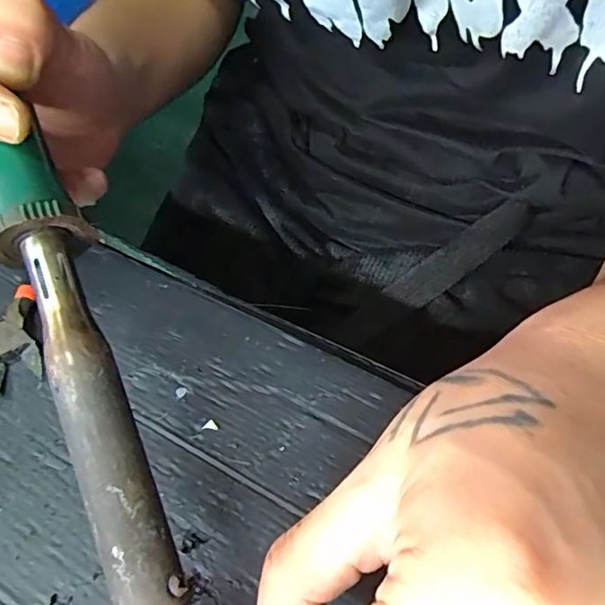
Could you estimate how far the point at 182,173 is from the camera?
42.9cm

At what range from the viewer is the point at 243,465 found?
0.210m

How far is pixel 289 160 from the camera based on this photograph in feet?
1.280

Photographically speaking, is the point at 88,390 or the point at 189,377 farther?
the point at 189,377

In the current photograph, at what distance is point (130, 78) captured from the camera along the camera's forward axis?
282 mm

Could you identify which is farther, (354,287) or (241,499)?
(354,287)

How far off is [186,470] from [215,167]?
0.848ft

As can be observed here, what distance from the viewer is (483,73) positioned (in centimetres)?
28.1

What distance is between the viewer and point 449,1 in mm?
256

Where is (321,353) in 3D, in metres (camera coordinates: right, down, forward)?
(0.008, 0.023, 0.235)

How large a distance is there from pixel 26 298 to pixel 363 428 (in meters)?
0.172

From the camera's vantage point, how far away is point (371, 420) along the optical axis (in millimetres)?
218

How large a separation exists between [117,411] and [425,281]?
9.45 inches

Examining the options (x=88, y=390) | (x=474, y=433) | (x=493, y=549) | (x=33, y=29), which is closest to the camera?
(x=493, y=549)

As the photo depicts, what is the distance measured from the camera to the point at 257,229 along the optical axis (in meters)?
0.381

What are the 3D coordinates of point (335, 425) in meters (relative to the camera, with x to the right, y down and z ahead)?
(0.014, 0.051, 0.218)

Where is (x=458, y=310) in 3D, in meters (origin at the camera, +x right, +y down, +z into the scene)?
(0.099, 0.005, 0.337)

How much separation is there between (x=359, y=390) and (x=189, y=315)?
8.8cm

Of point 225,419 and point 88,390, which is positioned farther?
point 225,419

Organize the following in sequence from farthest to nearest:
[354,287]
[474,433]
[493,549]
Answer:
[354,287], [474,433], [493,549]

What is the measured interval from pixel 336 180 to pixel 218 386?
200 millimetres

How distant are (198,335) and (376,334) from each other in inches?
5.62

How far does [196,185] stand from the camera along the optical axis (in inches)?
15.94
